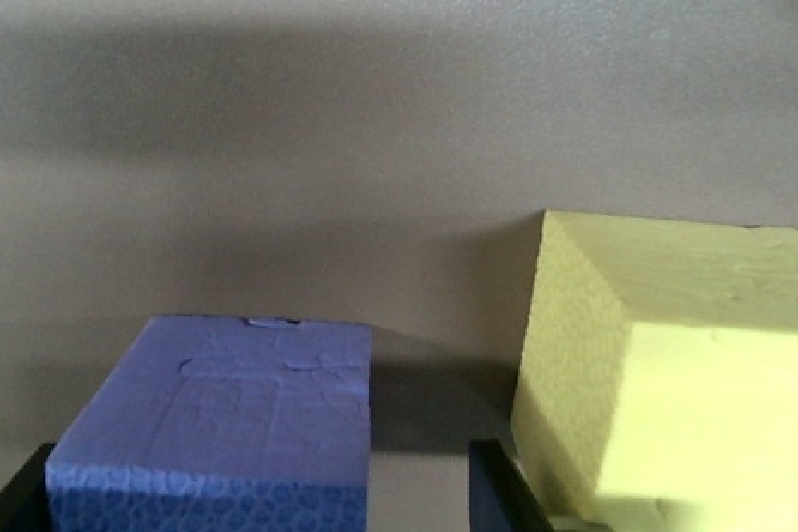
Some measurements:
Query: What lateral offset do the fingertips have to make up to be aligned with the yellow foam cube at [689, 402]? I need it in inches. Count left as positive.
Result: -2.6
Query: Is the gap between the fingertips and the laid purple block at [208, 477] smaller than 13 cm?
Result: Yes
